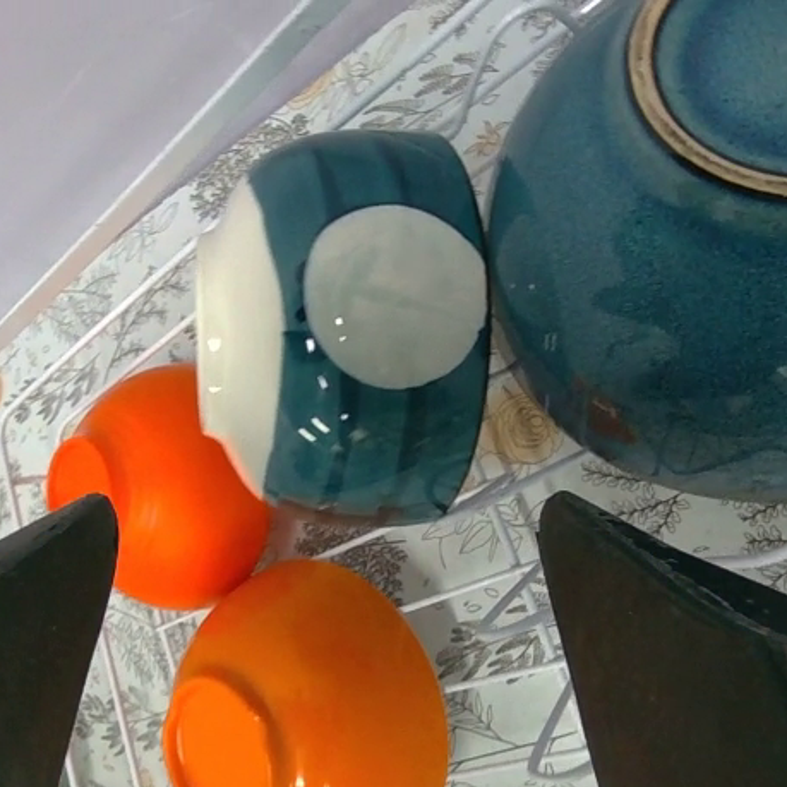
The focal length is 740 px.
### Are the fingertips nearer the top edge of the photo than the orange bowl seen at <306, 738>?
Yes

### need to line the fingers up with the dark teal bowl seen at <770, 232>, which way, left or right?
Right

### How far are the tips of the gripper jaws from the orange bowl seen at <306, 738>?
About 12.0 centimetres

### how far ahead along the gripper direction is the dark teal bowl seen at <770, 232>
About 1.5 centimetres

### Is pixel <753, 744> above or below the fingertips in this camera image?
Below

